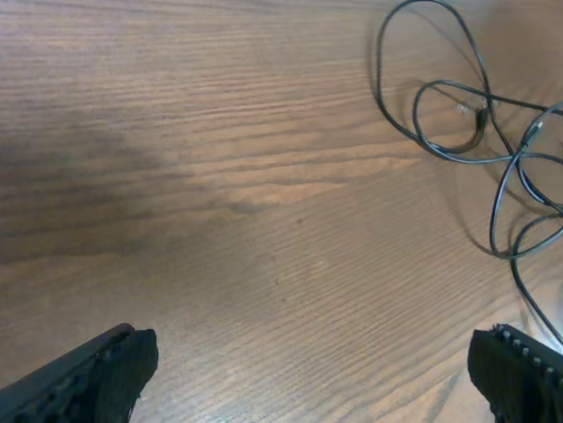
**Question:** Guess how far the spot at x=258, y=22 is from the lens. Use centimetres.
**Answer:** Approximately 36.7 cm.

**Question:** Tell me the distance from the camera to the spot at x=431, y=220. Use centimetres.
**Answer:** Around 35.1 cm.

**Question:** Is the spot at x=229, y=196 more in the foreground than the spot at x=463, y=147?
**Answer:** Yes

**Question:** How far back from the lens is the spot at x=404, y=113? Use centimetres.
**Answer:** About 39.5 cm from the camera.

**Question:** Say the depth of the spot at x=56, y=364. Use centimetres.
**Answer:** Looks like 7.4 cm.

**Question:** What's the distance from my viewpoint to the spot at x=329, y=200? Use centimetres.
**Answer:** I'd say 31.8 cm.

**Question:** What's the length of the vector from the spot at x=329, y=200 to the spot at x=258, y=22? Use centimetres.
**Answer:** I get 18.8 cm.

